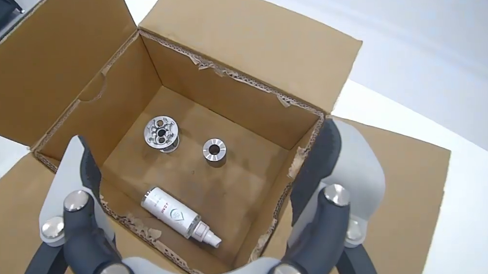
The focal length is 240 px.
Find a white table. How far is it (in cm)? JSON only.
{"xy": [465, 166], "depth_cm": 38.8}
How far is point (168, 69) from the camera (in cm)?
41.1
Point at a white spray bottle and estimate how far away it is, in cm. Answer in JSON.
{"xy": [177, 217], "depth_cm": 35.2}
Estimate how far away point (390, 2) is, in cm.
135.5
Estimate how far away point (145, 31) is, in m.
0.352
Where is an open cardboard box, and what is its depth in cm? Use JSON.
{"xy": [238, 103], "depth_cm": 38.1}
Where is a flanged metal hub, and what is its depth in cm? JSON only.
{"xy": [160, 133], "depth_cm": 39.7}
